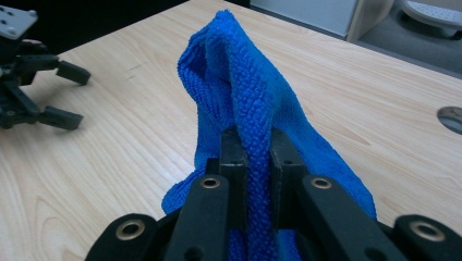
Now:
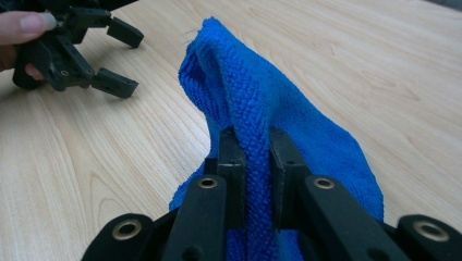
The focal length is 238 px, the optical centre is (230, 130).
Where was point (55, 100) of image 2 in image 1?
[4, 136]
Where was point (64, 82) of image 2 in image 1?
[11, 120]
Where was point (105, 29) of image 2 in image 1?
[54, 71]
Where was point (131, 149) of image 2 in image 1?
[75, 173]
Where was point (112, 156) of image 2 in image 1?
[58, 180]
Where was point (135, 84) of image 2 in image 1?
[80, 117]
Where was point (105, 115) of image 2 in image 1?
[53, 146]
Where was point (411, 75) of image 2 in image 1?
[308, 95]
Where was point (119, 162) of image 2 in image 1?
[64, 185]
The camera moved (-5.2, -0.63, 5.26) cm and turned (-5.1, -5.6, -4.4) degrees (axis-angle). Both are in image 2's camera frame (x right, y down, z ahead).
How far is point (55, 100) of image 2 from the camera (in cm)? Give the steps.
In image 1: (4, 136)
Lens distortion: small
Without the rotation = (4, 136) rotated by (5.1, 5.6, 4.4) degrees = (45, 100)
Disparity in x = 45 − 55 = -10 px
Pixels from centre = 45 − 230 = -185 px
Depth = (focal length × move right − pixels from centre × move ahead) ÷ disparity = (238 × (-5.2) − (-185) × 5.26) ÷ (-10) = (-1237.6 − (-973.1)) ÷ (-10) = -264.5 ÷ (-10) = 26.4 cm
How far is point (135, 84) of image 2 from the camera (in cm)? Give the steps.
In image 1: (80, 117)
Lens distortion: small
Without the rotation = (80, 117) rotated by (5.1, 5.6, 4.4) degrees = (111, 87)
Disparity in x = 111 − 135 = -24 px
Pixels from centre = 111 − 230 = -119 px
Depth = (focal length × move right − pixels from centre × move ahead) ÷ disparity = (238 × (-5.2) − (-119) × 5.26) ÷ (-24) = (-1237.6 − (-625.94)) ÷ (-24) = -611.66 ÷ (-24) = 25.5 cm
